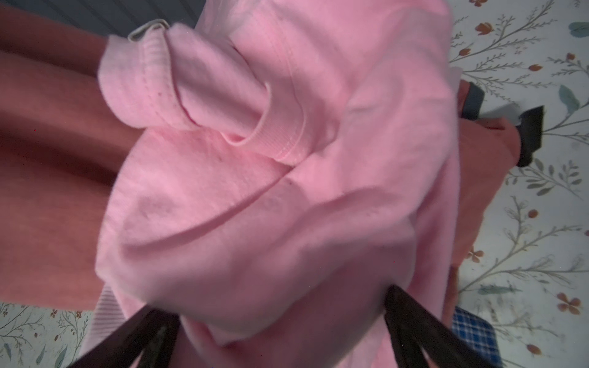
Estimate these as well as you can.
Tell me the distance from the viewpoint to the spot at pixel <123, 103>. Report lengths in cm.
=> It's roughly 7.3 cm from the lens.
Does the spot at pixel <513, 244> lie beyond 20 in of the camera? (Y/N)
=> N
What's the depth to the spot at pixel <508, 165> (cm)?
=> I'd say 16.3 cm.
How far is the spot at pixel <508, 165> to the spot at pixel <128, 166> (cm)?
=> Just about 25.1 cm.
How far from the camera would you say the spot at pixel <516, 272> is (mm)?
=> Approximately 171 mm.
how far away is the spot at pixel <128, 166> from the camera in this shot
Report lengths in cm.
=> Close to 7.9 cm.
